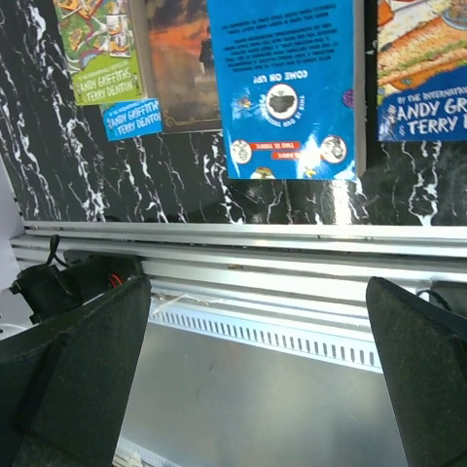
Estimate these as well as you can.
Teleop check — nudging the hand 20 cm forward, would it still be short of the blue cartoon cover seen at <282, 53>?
Yes.
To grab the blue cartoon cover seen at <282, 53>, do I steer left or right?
Right.
